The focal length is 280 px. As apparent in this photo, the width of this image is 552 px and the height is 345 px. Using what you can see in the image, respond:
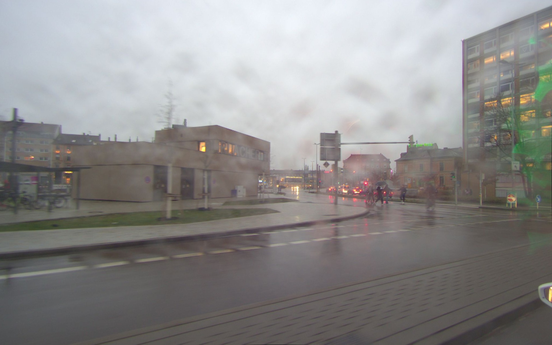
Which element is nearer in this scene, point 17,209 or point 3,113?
point 3,113

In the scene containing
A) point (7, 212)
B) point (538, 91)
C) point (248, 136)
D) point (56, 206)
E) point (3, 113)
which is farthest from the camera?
point (248, 136)

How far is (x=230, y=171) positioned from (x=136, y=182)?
1207 cm

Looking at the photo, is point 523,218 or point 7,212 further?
point 523,218

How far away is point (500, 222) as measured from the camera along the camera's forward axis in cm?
2323

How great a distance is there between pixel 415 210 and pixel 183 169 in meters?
47.8

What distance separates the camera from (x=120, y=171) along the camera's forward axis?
74.9 feet

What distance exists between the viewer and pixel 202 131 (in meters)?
30.9

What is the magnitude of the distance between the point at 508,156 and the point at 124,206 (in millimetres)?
30350

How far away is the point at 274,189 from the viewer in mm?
55973

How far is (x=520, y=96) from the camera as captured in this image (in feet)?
29.3

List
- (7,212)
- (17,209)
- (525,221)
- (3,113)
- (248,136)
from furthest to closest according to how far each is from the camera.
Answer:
(248,136)
(525,221)
(17,209)
(7,212)
(3,113)

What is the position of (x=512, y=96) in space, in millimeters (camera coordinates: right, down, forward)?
(7419, -2382, 8968)

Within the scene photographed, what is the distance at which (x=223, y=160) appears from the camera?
3147cm

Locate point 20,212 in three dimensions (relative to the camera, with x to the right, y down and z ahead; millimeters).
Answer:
(-13191, 1853, 14511)

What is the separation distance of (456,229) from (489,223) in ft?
61.5

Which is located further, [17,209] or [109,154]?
[109,154]

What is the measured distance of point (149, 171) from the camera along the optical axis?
73.7ft

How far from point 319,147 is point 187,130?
15666mm

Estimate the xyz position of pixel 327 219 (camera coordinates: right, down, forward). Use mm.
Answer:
(2057, 1830, 11896)

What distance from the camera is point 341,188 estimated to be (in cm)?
7074

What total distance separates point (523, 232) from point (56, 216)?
31.1 meters

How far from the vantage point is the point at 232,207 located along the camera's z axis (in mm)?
18306
